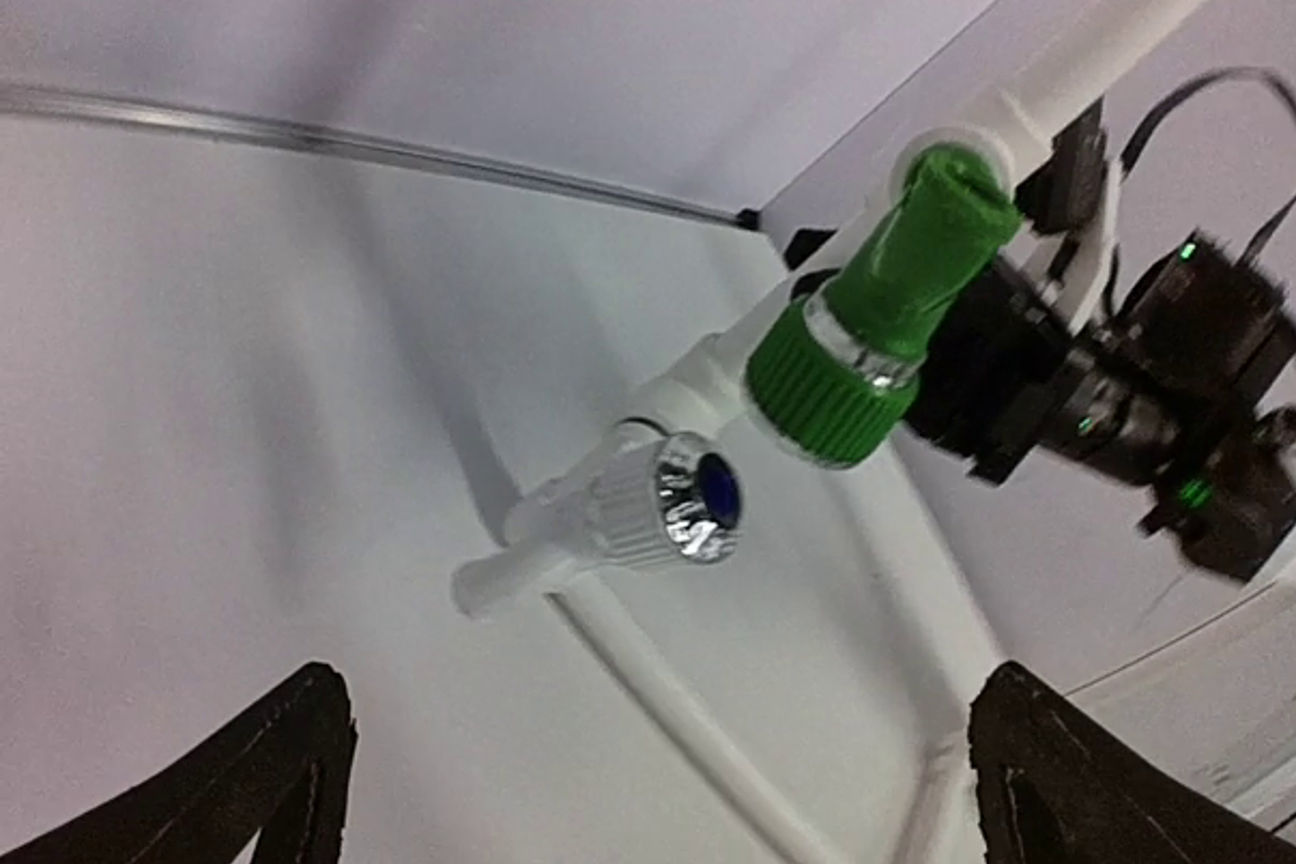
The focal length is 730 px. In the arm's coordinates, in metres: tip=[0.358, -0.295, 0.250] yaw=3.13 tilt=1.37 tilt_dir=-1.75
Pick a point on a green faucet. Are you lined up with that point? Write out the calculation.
Green faucet: pixel (882, 319)
Going straight down, the gripper lands at: (268, 826)
Error right in the image ≈ 0.028 m
Error up in the image ≈ 0.076 m
Image right, in the arm's axes = (cos(yaw), sin(yaw)) = (cos(3.13), sin(3.13)) = (-1.000, 0.012)
Image up, in the arm's axes = (-sin(yaw), cos(yaw)) = (-0.012, -1.000)
Move = error right × image right + error up × image up = 0.028 × (-1.000, 0.012) + 0.076 × (-0.012, -1.000) = (-0.029, -0.076) m
New position = tip + move = (0.358, -0.295) + (-0.029, -0.076) = (0.329, -0.371) m
Distance to move = √((-0.029)² + (-0.076)²) = 0.081 m
Lined up (within 0.02 m)? 0.081 ≥ 0.02, so no
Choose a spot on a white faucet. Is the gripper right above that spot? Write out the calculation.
White faucet: pixel (648, 510)
Going straight down, the gripper lands at: (268, 826)
Error right in the image ≈ 0.032 m
Error up in the image ≈ 0.076 m
Image right, in the arm's axes = (cos(yaw), sin(yaw)) = (cos(3.13), sin(3.13)) = (-1.000, 0.012)
Image up, in the arm's axes = (-sin(yaw), cos(yaw)) = (-0.012, -1.000)
Move = error right × image right + error up × image up = 0.032 × (-1.000, 0.012) + 0.076 × (-0.012, -1.000) = (-0.033, -0.076) m
New position = tip + move = (0.358, -0.295) + (-0.033, -0.076) = (0.325, -0.371) m
Distance to move = √((-0.033)² + (-0.076)²) = 0.083 m
Lined up (within 0.02 m)? 0.083 ≥ 0.02, so no
